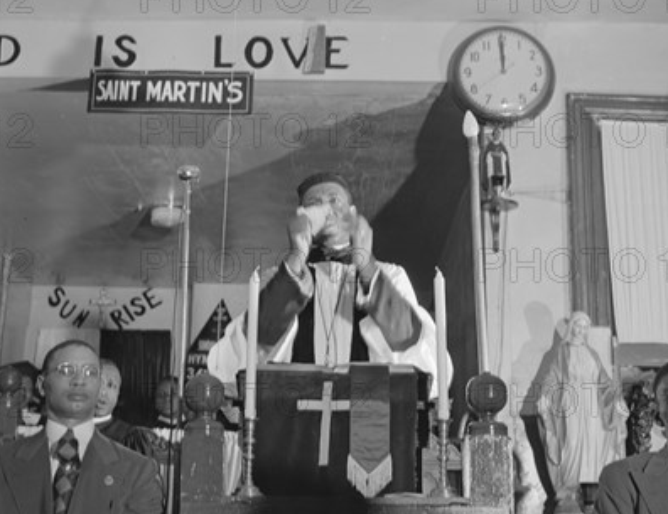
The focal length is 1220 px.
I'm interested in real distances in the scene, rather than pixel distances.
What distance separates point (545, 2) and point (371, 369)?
4678 millimetres

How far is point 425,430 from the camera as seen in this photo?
4.15 meters

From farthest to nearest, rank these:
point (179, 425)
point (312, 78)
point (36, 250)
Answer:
point (36, 250) → point (312, 78) → point (179, 425)

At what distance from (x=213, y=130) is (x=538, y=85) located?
8.62 feet

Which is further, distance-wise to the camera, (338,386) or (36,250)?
(36,250)

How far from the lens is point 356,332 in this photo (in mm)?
4777

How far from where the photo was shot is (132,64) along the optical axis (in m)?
8.05

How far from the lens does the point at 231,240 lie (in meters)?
12.5

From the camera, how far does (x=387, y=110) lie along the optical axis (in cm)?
850

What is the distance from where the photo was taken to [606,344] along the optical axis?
749 cm

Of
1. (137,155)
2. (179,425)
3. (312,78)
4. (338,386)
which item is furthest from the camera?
(137,155)

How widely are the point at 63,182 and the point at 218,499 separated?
286 inches

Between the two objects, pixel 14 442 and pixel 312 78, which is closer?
pixel 14 442

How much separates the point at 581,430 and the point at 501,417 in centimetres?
50

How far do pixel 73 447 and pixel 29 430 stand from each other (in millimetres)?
3853

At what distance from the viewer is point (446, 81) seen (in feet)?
26.3

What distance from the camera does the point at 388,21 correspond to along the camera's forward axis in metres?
8.12

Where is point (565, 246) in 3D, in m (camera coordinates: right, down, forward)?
(1.47, -0.07, 7.80)

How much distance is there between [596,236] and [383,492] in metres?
4.37

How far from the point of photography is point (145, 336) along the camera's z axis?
1388 cm

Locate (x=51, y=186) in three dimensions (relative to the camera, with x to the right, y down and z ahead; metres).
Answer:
(-2.45, -0.61, 10.52)

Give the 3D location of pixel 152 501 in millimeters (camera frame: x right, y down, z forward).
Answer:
(-621, 837, 4183)
